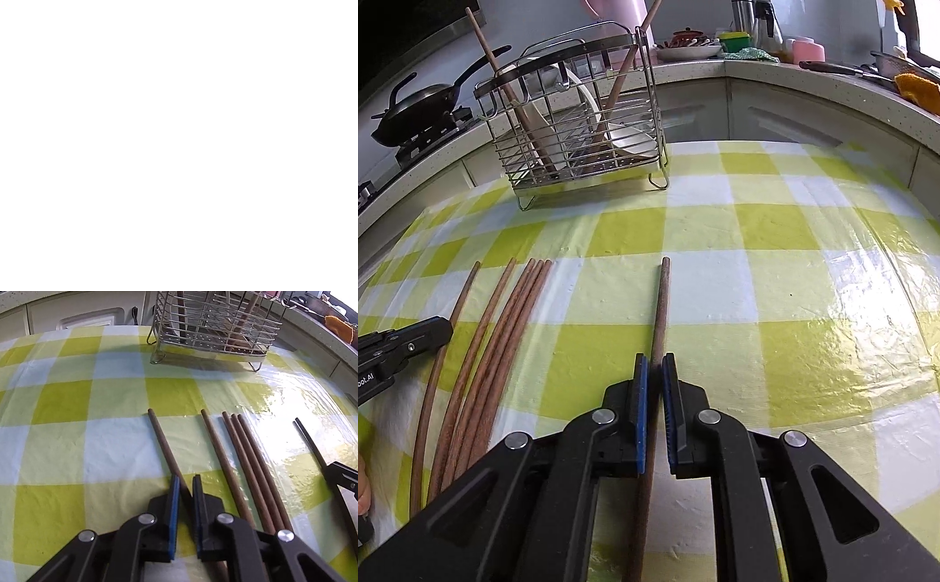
Operator: Distance of the yellow-and-white checked tablecloth at (60, 402) from the lens?
Robot: 16.1 centimetres.
Operator: the depth at the spot at pixel (273, 373)?
Robot: 28.4 centimetres.
Operator: Which object lies further away from the lens, the spot at pixel (112, 483) or the spot at pixel (238, 383)?
Robot: The spot at pixel (238, 383).
Operator: Let me know the depth of the spot at pixel (327, 335).
Robot: 35.1 centimetres.
Operator: Depth estimate for the spot at pixel (163, 460), please.
Robot: 14.7 centimetres.
Operator: Does the spot at pixel (250, 471) sit beyond the 10 centimetres mark from the camera? True or false?
Robot: True.
Operator: Quick one: depth of the spot at pixel (292, 498)?
Robot: 14.5 centimetres.
